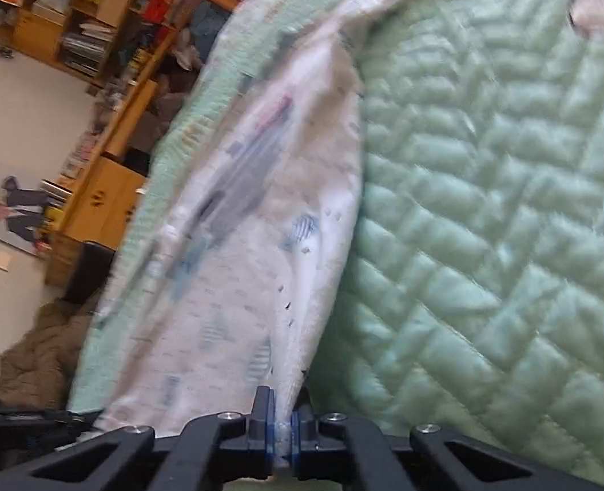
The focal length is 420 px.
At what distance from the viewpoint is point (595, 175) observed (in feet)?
0.349

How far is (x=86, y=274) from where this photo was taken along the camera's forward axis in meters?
1.496

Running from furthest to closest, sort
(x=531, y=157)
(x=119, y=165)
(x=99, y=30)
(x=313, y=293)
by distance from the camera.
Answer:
1. (x=99, y=30)
2. (x=119, y=165)
3. (x=313, y=293)
4. (x=531, y=157)

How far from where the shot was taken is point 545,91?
13.5 cm

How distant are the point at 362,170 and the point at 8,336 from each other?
2007 mm

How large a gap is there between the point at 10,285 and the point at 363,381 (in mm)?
2105

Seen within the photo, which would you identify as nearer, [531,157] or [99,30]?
[531,157]

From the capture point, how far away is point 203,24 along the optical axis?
221.3 centimetres

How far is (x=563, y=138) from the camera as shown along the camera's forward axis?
122mm

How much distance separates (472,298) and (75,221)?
1697mm

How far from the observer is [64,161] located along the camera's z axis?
2162 mm

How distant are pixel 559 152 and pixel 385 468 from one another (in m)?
0.114

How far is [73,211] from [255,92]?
1363 millimetres

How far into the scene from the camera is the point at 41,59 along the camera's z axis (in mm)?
2304

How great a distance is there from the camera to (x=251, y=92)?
49.9 centimetres

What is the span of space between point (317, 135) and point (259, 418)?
0.203 metres

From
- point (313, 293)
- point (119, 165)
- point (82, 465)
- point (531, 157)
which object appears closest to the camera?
point (82, 465)

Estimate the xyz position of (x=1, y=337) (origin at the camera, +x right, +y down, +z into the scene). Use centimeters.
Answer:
(-138.4, 38.6, 157.7)

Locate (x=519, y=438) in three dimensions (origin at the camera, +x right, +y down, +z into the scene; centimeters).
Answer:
(6.0, 5.0, 9.7)

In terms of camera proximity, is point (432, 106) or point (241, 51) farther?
point (241, 51)

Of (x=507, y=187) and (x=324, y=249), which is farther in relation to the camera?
(x=324, y=249)

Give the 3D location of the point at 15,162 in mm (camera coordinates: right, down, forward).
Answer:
(-1571, -509, 1950)

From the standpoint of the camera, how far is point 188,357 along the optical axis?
277 millimetres
